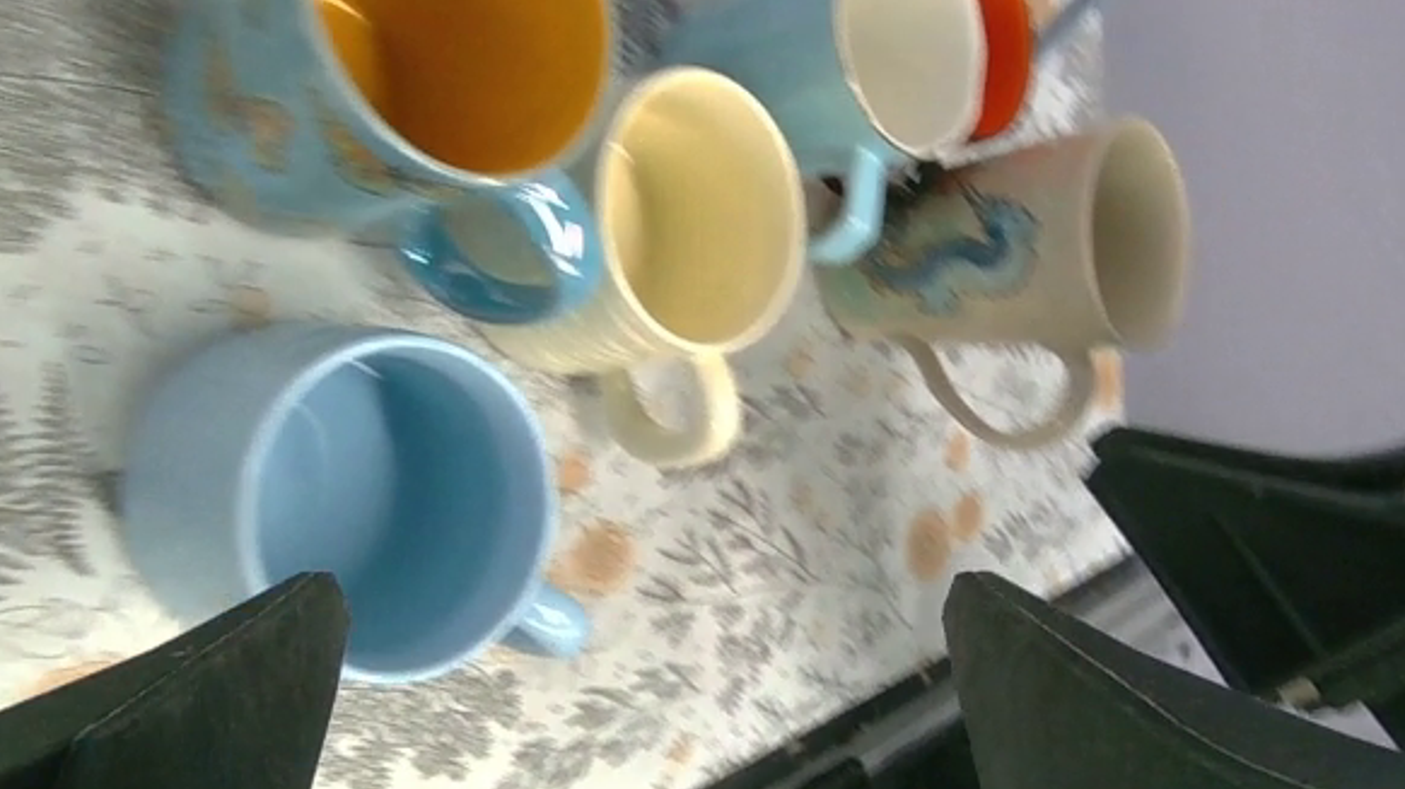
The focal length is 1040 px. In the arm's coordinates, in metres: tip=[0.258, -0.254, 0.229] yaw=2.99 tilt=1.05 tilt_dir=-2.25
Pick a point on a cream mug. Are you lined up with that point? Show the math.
Cream mug: at (686, 174)
Where the gripper would land if lowered vertically: (180, 498)
Offset right in the image ~ 0.167 m
Offset up in the image ~ 0.117 m
Image right, in the arm's axes = (cos(yaw), sin(yaw)) = (cos(2.99), sin(2.99)) = (-0.989, 0.151)
Image up, in the arm's axes = (-sin(yaw), cos(yaw)) = (-0.151, -0.989)
Move = offset right * image right + offset up * image up = 0.167 * (-0.989, 0.151) + 0.117 * (-0.151, -0.989) = (-0.183, -0.090) m
Target = tip + move = (0.258, -0.254) + (-0.183, -0.090) = (0.075, -0.344) m
Length of the move = sqrt((-0.183)**2 + (-0.090)**2) = 0.204 m
Lined up (within 0.02 m)? 0.204 >= 0.02, so no
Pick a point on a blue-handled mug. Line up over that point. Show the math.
Blue-handled mug: at (387, 51)
Where the gripper would land if lowered vertically: (180, 498)
Offset right in the image ~ 0.058 m
Offset up in the image ~ 0.142 m
Image right, in the arm's axes = (cos(yaw), sin(yaw)) = (cos(2.99), sin(2.99)) = (-0.989, 0.151)
Image up, in the arm's axes = (-sin(yaw), cos(yaw)) = (-0.151, -0.989)
Move = offset right * image right + offset up * image up = 0.058 * (-0.989, 0.151) + 0.142 * (-0.151, -0.989) = (-0.079, -0.132) m
Target = tip + move = (0.258, -0.254) + (-0.079, -0.132) = (0.179, -0.386) m
Length of the move = sqrt((-0.079)**2 + (-0.132)**2) = 0.154 m
Lined up already (within 0.02 m)? 0.154 >= 0.02, so no
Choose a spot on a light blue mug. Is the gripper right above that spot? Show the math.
Light blue mug: at (785, 34)
Where the gripper would land if lowered vertically: (180, 498)
Offset right in the image ~ 0.167 m
Offset up in the image ~ 0.155 m
Image right, in the arm's axes = (cos(yaw), sin(yaw)) = (cos(2.99), sin(2.99)) = (-0.989, 0.151)
Image up, in the arm's axes = (-sin(yaw), cos(yaw)) = (-0.151, -0.989)
Move = offset right * image right + offset up * image up = 0.167 * (-0.989, 0.151) + 0.155 * (-0.151, -0.989) = (-0.189, -0.128) m
Target = tip + move = (0.258, -0.254) + (-0.189, -0.128) = (0.069, -0.382) m
Length of the move = sqrt((-0.189)**2 + (-0.128)**2) = 0.228 m
Lined up (within 0.02 m)? 0.228 >= 0.02, so no
